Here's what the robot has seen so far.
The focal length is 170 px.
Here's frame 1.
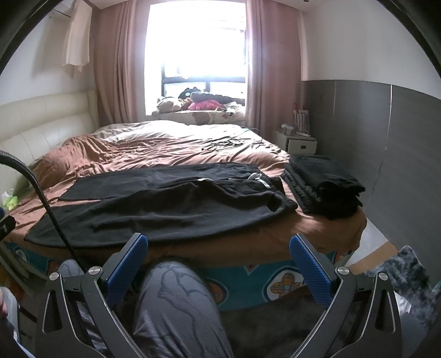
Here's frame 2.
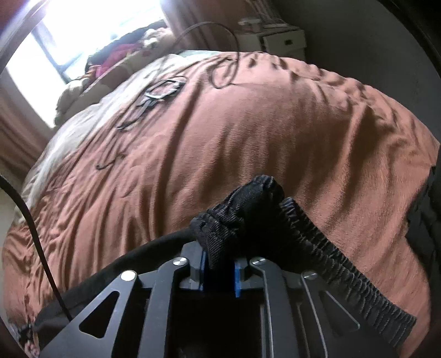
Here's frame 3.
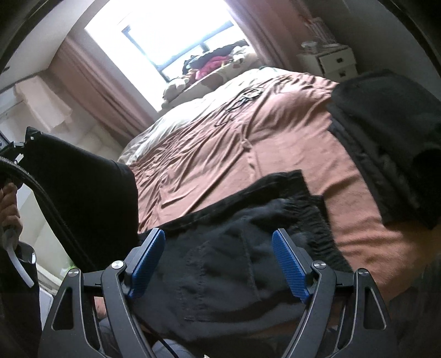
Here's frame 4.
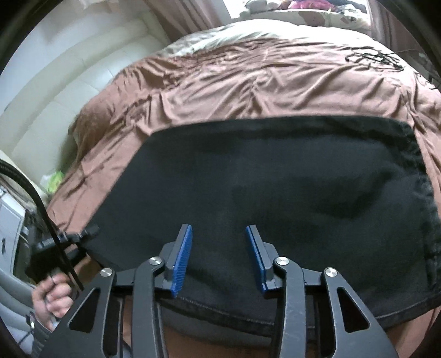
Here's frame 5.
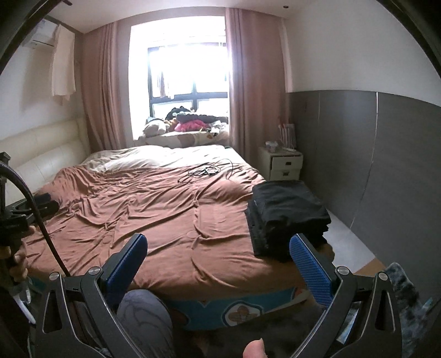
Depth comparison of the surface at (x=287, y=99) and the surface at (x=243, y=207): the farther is the surface at (x=287, y=99).
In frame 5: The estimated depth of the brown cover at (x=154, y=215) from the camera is 634 millimeters.
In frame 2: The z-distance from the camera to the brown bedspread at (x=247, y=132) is 177 millimeters.
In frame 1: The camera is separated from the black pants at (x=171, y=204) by 508 millimeters.
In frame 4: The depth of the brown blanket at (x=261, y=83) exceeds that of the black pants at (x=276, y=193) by 149 millimeters.
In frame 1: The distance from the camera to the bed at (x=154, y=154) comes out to 958 millimeters.
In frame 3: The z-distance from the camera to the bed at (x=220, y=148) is 552 millimeters.
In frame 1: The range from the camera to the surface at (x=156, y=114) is 1727 millimeters.
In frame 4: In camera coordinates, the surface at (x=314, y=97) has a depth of 246 millimeters.
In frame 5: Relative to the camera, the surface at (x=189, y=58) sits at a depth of 1670 millimeters.
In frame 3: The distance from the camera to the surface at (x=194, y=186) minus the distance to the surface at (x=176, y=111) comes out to -737 millimeters.
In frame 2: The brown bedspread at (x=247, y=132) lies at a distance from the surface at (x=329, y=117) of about 97 millimeters.
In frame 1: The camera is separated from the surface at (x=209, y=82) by 2388 millimeters.
